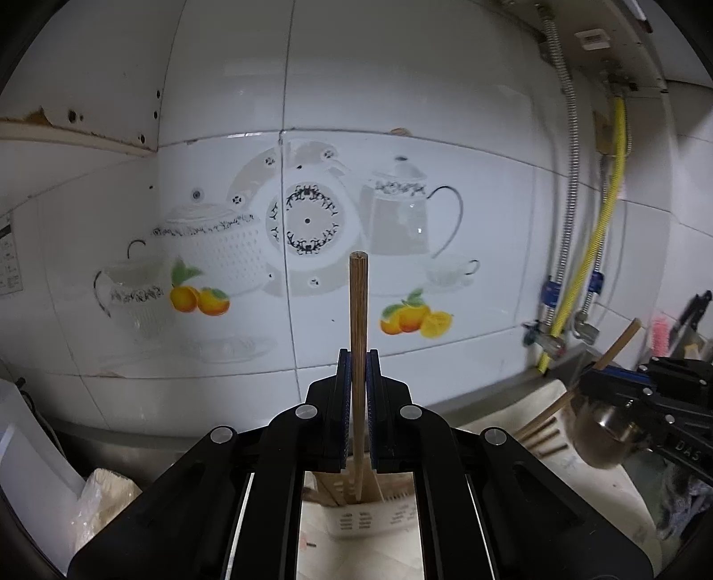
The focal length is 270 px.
Operator: How far away from the viewer does the point at (x=204, y=135) sit? I need it in centimeters.
Robot: 19.2
Operator: Which is the closer of the two, the point at (x=338, y=73) or the point at (x=440, y=301)?
Robot: point at (x=338, y=73)
Operator: Let me know whether the point at (x=404, y=374) is farther from the camera than 75 centimeters. Reply YES or NO.
Robot: NO
Operator: Along the viewing direction, how far away is the point at (x=485, y=283)? I need it in centimeters.
Robot: 33.8
Operator: From where this photo was taken, how far away is the point at (x=301, y=79)? I need it in centimeters.
Robot: 19.9
Operator: Say whether the point at (x=206, y=186) is located less than 9 centimeters from the camera that shot this. Reply YES or NO.
Robot: NO
Operator: Using depth, how far is the point at (x=440, y=301) from the point at (x=206, y=186)? I need it in centimeters.
Robot: 28.7
